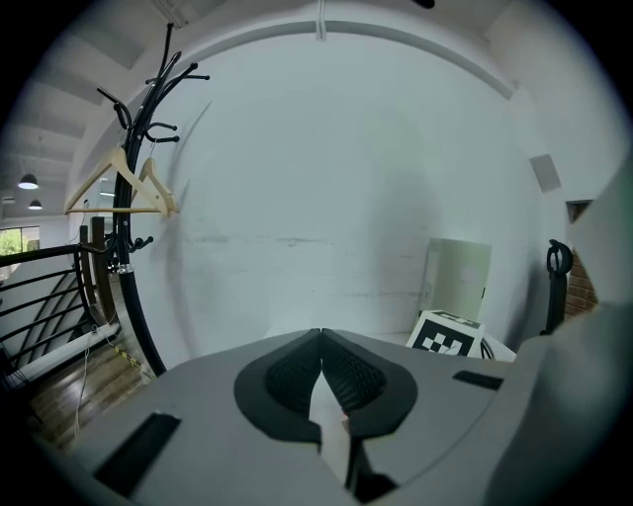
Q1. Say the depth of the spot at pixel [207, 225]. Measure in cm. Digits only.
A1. 43.1

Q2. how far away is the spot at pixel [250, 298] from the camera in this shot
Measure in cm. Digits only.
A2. 44.7

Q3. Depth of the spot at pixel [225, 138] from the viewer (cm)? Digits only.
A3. 39.3

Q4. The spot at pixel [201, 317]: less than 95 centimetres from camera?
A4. yes

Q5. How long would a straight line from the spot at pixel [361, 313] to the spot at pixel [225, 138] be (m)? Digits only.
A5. 0.742

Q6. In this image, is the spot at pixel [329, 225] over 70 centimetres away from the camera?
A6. no

